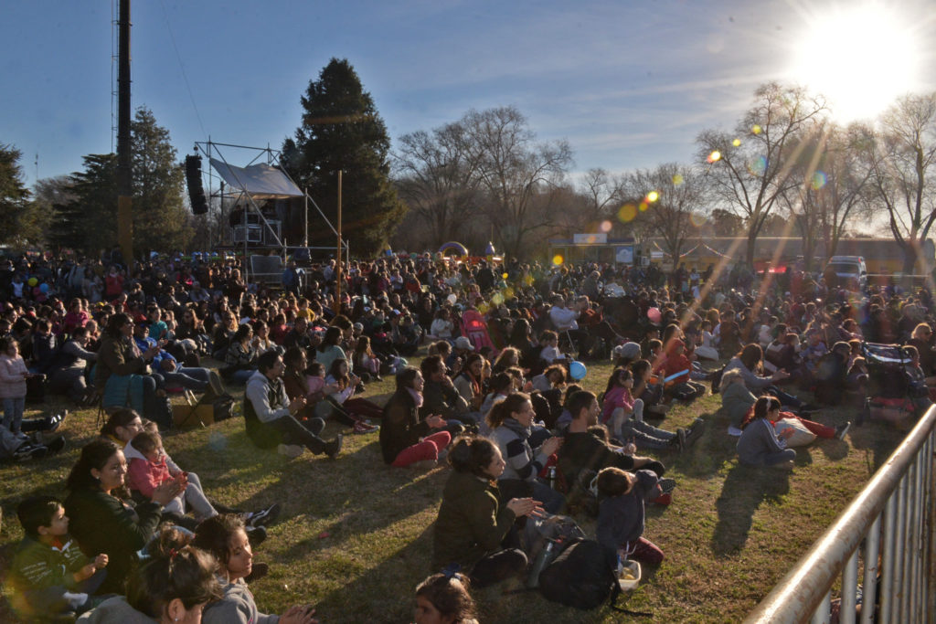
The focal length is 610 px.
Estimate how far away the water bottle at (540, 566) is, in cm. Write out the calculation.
Edge pixels: (554, 539), (528, 588)
Actual span ~ 39.8 cm
Span in pixels = sqrt((554 - 528)**2 + (588 - 539)**2) = 55 px
Distance from the camera = focal length * actual span / span in pixels = 610 * 39.8 / 55 = 441.4 cm
